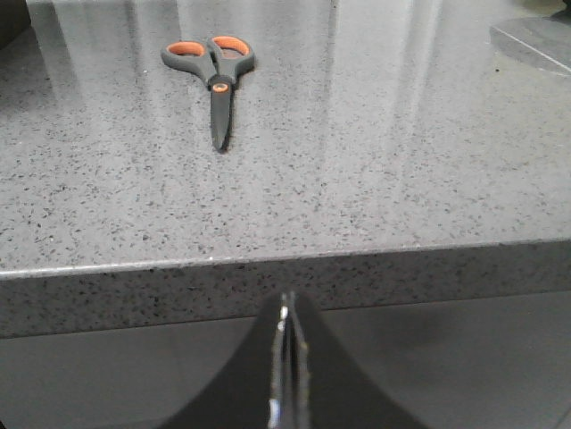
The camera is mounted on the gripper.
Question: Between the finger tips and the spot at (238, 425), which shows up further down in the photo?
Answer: The spot at (238, 425)

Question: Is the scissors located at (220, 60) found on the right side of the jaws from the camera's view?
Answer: No

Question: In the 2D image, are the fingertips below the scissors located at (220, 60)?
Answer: Yes

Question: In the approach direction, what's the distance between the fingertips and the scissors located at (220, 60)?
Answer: 11.2 in

